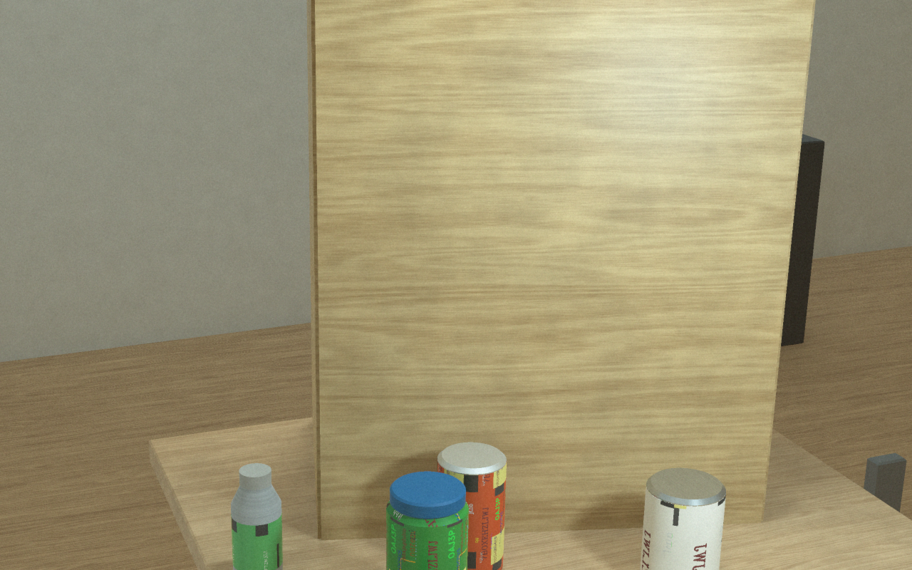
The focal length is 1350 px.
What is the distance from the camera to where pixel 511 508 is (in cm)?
138.5

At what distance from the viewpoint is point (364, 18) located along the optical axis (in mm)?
1215

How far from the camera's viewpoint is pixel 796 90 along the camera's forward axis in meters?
1.28

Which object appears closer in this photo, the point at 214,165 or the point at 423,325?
the point at 423,325

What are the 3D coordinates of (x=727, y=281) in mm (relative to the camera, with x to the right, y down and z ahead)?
(268, -4, 1336)

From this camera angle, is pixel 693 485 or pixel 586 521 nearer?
pixel 693 485

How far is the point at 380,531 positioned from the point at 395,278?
0.890 ft

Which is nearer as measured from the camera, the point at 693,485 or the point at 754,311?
the point at 693,485

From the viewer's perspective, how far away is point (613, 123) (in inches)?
50.08

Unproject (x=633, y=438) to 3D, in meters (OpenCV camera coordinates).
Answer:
(0.181, 0.156, 1.377)

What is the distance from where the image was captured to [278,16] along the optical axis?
12.372ft

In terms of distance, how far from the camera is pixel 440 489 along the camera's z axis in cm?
120.0

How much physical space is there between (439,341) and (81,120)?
2.56 metres

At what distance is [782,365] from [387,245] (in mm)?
2745

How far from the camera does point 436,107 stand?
4.092ft

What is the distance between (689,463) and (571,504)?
0.421 feet

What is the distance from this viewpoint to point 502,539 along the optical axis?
1.30 m
